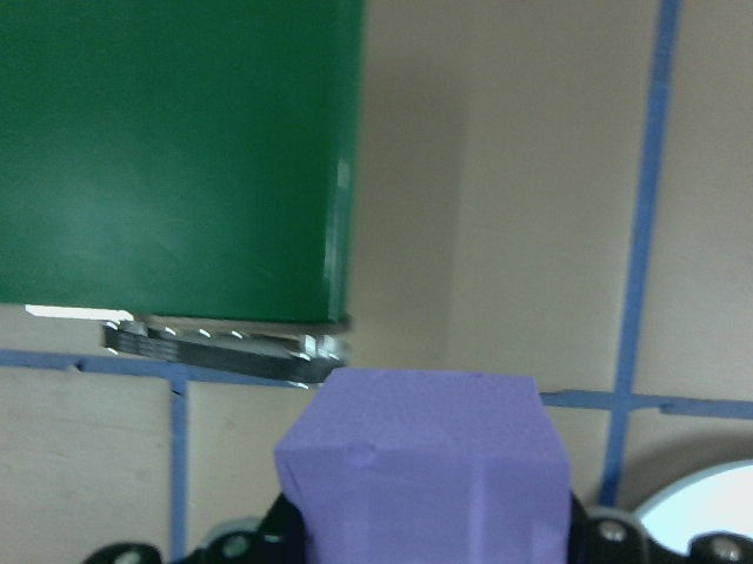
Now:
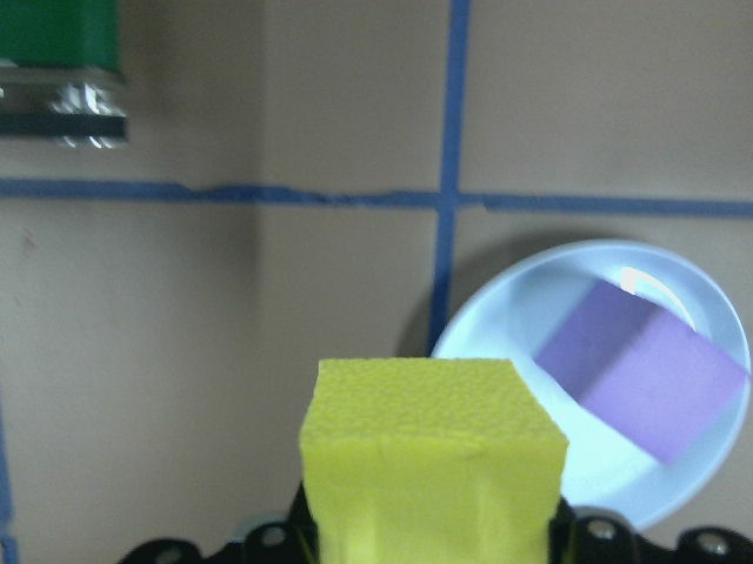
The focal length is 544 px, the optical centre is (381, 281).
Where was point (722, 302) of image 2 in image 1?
out of view
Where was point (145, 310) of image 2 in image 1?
hidden
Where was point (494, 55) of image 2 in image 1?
[674, 268]
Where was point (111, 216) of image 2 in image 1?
[302, 402]
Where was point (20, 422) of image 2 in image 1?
out of view
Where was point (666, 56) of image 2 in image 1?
out of view
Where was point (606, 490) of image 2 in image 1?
out of view
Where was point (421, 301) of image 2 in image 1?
[589, 496]
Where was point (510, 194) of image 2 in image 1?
[685, 397]
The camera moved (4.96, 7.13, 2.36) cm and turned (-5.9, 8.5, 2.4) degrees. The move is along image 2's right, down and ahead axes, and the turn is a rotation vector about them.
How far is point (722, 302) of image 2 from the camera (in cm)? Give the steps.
Match in image 1: out of view, so can't triangulate
Estimated depth ≈ 29.5 cm
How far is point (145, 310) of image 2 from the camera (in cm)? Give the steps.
Match in image 1: hidden, so can't triangulate
Estimated depth ≈ 28.4 cm
